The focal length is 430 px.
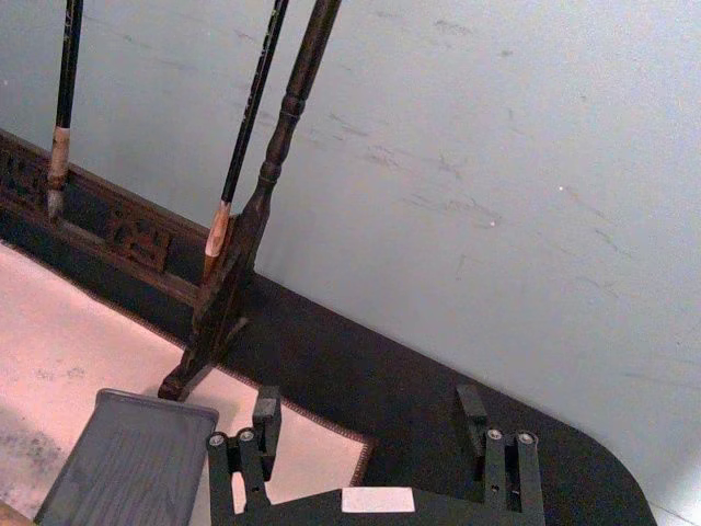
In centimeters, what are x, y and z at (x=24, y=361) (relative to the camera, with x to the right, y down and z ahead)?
(-20.9, 6.3, 27.6)

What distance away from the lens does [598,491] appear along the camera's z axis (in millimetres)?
364

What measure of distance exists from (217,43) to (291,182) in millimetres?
147

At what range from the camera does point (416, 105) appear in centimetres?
37.8

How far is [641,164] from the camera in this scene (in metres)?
0.346

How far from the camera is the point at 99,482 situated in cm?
18.6

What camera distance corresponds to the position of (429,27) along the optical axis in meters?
0.354

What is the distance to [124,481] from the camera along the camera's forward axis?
7.47 inches

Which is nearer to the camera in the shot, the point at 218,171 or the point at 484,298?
the point at 484,298

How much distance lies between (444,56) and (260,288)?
0.279m

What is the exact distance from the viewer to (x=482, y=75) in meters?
0.356

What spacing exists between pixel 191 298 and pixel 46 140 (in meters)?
0.350

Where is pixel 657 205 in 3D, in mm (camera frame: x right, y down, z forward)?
(256, -48, 352)

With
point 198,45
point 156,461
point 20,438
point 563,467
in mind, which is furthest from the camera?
point 198,45

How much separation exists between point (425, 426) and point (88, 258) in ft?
1.089

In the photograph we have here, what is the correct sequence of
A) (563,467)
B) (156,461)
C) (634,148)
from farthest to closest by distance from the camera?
(563,467), (634,148), (156,461)

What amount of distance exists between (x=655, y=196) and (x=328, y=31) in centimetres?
29.9

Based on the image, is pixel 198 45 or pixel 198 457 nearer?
pixel 198 457

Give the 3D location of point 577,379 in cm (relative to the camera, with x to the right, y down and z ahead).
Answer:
(22.7, 11.5, 42.2)

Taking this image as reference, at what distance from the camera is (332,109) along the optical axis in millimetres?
399

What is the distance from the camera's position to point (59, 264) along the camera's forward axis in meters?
0.367

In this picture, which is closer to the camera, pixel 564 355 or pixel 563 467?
pixel 563 467

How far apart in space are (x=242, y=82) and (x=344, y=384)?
0.974 ft
